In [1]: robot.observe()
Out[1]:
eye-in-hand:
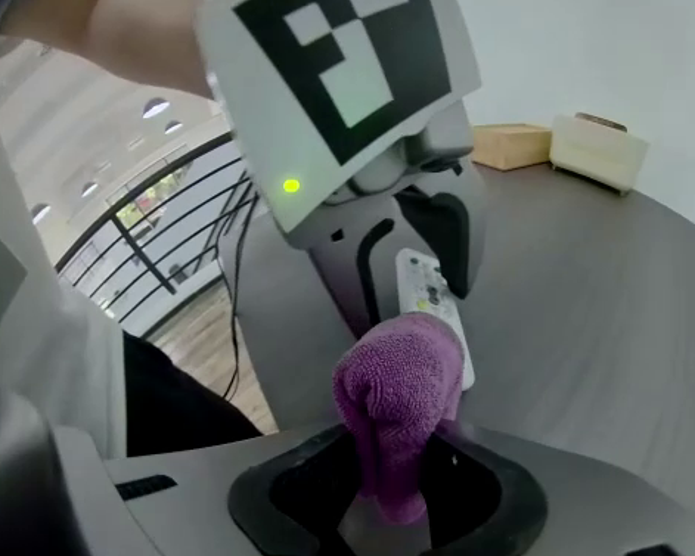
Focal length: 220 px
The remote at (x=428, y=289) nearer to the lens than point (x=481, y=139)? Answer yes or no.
yes
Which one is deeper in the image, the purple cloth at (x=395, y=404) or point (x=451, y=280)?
Probably point (x=451, y=280).
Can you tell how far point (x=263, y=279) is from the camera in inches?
Looks like 11.9 inches.
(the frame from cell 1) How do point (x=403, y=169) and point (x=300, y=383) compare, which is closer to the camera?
Point (x=403, y=169) is closer to the camera.
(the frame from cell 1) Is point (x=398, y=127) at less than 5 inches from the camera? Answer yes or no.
yes
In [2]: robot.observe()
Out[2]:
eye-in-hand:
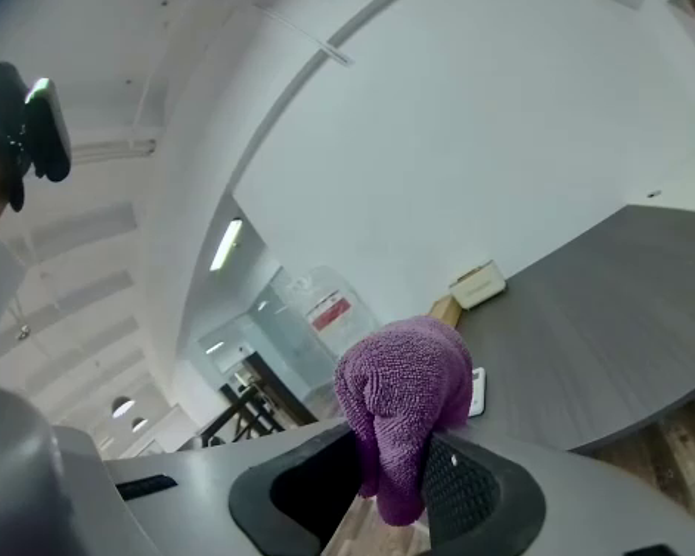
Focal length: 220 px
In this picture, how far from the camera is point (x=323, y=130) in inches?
Looks like 40.2 inches.
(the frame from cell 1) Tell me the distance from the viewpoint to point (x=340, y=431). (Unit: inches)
3.1 inches from the camera.
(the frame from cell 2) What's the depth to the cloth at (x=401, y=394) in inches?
Somewhere near 2.9 inches.
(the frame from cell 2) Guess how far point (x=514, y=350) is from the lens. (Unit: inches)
Looks like 16.6 inches.
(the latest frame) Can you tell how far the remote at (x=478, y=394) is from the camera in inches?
It's roughly 15.0 inches from the lens.
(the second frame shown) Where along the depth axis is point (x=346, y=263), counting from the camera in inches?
Looks like 46.1 inches.
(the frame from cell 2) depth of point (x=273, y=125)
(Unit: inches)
That's 45.2 inches.
